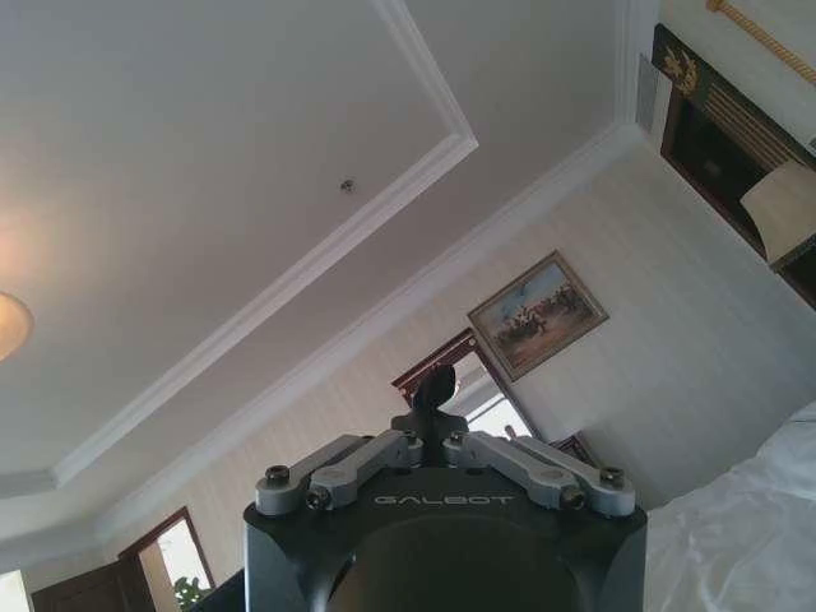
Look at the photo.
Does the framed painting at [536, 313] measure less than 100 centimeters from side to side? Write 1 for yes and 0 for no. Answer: 1
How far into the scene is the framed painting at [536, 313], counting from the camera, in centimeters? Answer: 348.0
